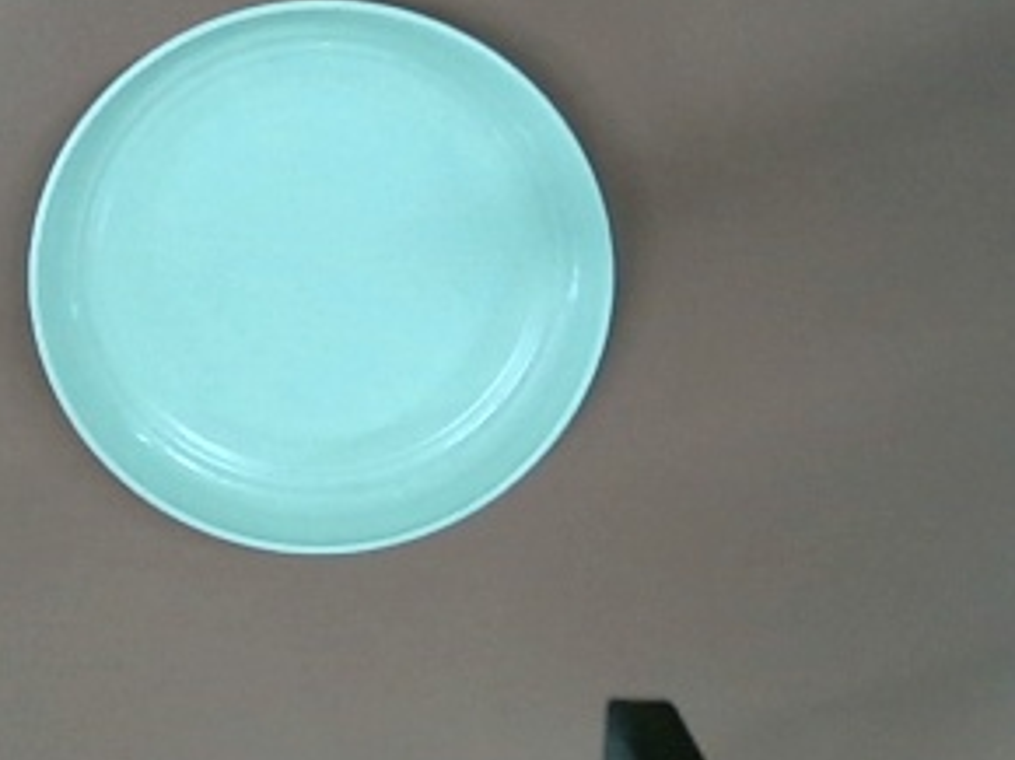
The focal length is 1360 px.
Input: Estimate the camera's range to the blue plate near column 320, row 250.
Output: ~47.8 cm
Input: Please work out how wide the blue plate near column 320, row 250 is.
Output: ~19.8 cm
